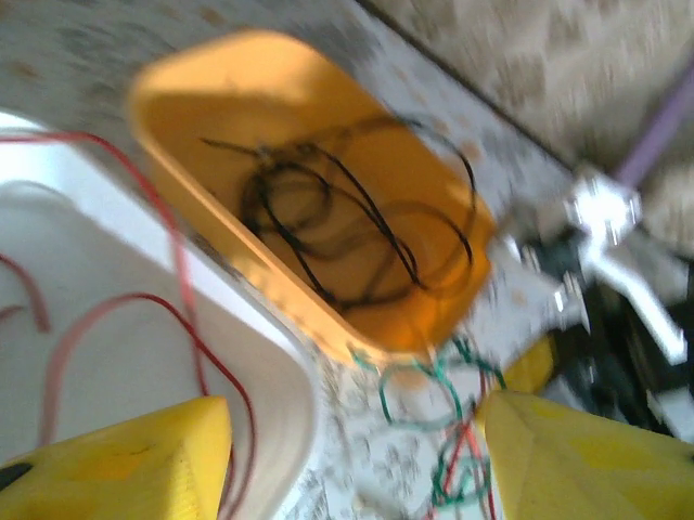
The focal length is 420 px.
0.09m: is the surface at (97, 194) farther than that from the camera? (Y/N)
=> Y
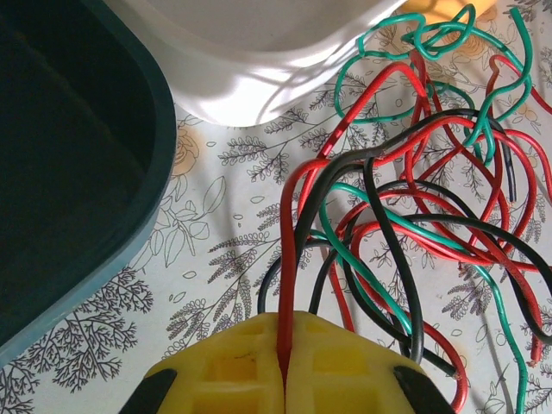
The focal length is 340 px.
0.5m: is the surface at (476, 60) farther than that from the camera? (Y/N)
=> N
